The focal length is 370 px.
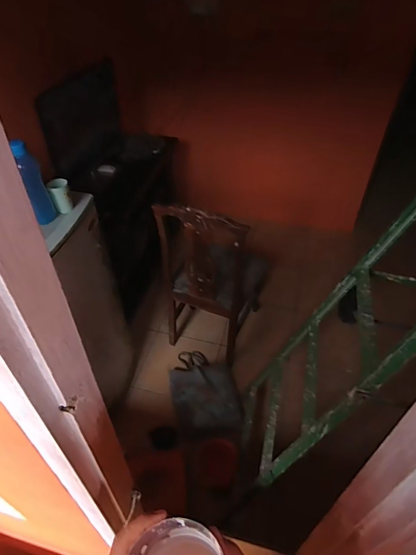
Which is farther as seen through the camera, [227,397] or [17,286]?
[227,397]

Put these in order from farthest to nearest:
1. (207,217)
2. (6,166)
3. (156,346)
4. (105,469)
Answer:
(156,346), (207,217), (105,469), (6,166)

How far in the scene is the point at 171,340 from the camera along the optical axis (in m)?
2.101

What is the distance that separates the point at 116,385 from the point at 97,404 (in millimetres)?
1366

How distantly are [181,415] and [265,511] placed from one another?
1.858ft

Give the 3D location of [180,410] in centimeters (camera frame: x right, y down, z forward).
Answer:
(-13.9, 67.0, 183.0)

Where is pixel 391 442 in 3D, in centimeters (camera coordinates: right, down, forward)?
(20.6, 18.6, 41.7)

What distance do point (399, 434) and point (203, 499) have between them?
4.852 ft

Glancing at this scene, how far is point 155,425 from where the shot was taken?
183.3 centimetres

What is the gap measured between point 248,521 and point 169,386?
72.3 cm

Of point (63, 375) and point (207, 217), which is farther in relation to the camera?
point (207, 217)

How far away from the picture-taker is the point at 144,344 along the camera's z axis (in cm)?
220.3

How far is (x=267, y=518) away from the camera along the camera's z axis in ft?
4.710

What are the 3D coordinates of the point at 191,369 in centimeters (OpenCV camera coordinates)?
(-8.9, 48.8, 194.2)

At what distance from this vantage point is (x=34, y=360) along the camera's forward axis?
383mm

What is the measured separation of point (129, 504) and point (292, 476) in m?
0.877

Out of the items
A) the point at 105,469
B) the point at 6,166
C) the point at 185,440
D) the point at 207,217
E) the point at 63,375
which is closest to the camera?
the point at 6,166

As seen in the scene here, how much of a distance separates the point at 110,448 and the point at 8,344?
374 millimetres

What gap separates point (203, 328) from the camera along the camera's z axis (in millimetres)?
2221

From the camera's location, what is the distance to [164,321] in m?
2.175

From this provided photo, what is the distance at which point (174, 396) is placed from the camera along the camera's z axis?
1.872m

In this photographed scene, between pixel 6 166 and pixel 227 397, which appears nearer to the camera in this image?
pixel 6 166

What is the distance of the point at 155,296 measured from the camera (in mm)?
2256
